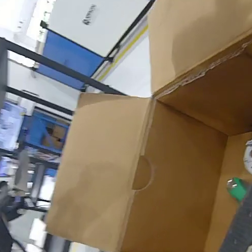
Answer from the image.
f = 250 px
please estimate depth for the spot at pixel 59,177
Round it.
36 centimeters
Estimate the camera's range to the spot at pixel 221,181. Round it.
39 centimeters
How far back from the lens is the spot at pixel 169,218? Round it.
34 centimeters
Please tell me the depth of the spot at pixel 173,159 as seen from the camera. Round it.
36 centimeters
